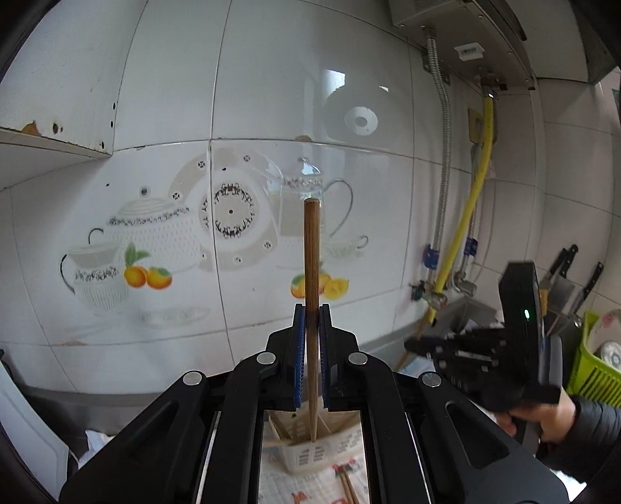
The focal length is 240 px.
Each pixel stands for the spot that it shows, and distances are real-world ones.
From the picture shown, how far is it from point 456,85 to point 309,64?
39.6cm

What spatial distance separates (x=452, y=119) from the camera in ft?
1.324

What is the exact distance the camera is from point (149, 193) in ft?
0.715

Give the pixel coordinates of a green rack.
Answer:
(590, 372)

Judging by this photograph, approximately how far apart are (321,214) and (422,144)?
0.808 feet

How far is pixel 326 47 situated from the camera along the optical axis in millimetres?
253

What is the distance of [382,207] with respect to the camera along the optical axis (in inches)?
14.57

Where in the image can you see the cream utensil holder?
[311, 457]

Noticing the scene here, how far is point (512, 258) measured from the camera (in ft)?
1.538

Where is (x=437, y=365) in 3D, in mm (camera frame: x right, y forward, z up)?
(114, 179, -105)

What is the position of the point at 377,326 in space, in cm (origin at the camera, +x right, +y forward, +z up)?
(12.8, 45.0, -15.1)

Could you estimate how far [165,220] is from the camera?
23.5cm

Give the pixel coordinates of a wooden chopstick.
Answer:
(311,256)

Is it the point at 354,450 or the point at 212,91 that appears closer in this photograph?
the point at 212,91

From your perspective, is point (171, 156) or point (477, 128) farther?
point (477, 128)

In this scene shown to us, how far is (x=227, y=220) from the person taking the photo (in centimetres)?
27.0

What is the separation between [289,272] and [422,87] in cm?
42.4

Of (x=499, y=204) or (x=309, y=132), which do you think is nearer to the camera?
(x=309, y=132)

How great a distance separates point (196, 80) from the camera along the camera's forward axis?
0.661ft

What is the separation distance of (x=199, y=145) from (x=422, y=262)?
445 mm
